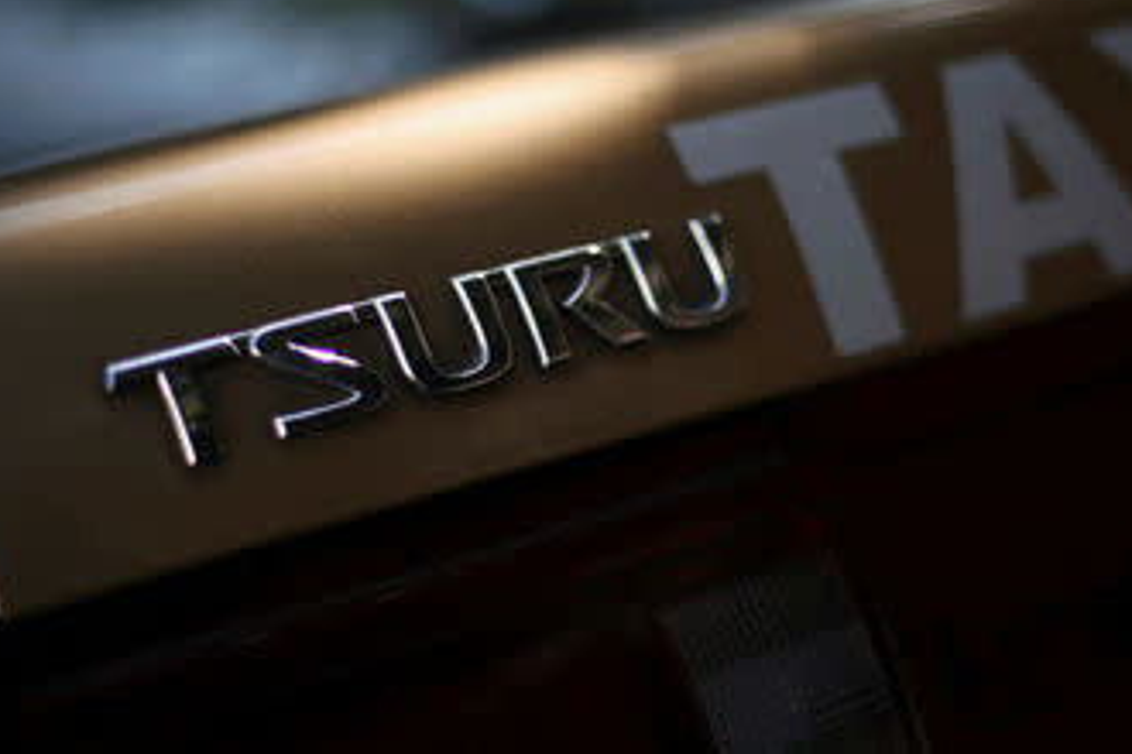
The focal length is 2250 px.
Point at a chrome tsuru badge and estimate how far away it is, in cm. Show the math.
Position in the image: (413, 354)
Opposite edges: (104, 388), (735, 272)
Apparent span = sqrt((735 - 104)^2 + (388 - 272)^2) = 642 px
Physical span ≈ 14.3 cm
Distance from the camera = focal length * physical span / apparent span = 2250 * 14.3 / 642 = 50.1 cm
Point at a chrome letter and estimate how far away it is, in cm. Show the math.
Position in the image: (423, 354)
Opposite edges: (385, 334), (509, 341)
Apparent span = sqrt((509 - 385)^2 + (341 - 334)^2) = 124 px
Physical span ≈ 2.7 cm
Distance from the camera = focal length * physical span / apparent span = 2250 * 2.7 / 124 = 49.0 cm
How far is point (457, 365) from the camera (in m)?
0.500
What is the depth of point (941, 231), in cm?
54.2
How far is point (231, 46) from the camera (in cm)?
64.2
